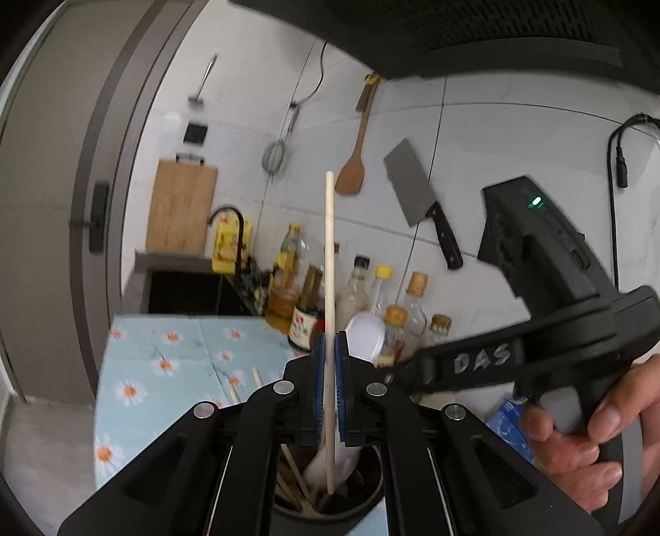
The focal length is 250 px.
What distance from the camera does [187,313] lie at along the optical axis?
924 millimetres

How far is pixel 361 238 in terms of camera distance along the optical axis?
1.947 feet

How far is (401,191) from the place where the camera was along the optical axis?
0.49 metres

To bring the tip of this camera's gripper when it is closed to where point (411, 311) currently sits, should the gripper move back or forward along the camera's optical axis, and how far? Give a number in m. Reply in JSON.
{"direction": "forward", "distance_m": 0.286}

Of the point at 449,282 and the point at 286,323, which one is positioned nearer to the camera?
the point at 449,282

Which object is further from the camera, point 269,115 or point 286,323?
point 269,115

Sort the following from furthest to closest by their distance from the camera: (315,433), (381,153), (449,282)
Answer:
(381,153)
(449,282)
(315,433)

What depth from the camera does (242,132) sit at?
35.83 inches

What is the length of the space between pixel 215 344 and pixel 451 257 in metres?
0.50

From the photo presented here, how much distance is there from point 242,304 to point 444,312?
60.9cm

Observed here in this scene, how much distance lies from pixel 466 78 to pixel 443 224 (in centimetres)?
34.0

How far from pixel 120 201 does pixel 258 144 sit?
2.088 ft

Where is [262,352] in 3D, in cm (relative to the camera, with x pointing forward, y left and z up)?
(52.9, 15.1, -16.9)

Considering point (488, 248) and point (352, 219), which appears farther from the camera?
point (352, 219)

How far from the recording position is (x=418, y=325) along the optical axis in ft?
1.31

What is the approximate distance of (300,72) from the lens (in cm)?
93.1

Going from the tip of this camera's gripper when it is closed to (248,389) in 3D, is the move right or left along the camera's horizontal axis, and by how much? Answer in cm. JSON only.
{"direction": "left", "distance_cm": 14.6}

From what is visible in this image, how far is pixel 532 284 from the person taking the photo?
0.327ft

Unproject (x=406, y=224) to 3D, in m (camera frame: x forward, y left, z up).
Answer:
(0.492, -0.151, 0.102)

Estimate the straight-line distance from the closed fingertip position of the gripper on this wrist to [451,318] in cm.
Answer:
34.7

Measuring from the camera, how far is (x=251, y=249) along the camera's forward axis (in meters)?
1.07

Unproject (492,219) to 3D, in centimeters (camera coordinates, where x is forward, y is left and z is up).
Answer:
(12.8, -9.6, 3.4)

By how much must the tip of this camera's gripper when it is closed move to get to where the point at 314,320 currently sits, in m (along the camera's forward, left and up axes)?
(0.425, 0.036, -0.063)

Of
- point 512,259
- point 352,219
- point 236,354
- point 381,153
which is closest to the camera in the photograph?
point 512,259

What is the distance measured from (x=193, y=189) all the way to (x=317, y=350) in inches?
39.82

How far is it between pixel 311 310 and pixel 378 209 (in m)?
0.27

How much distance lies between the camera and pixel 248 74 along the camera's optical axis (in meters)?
0.81
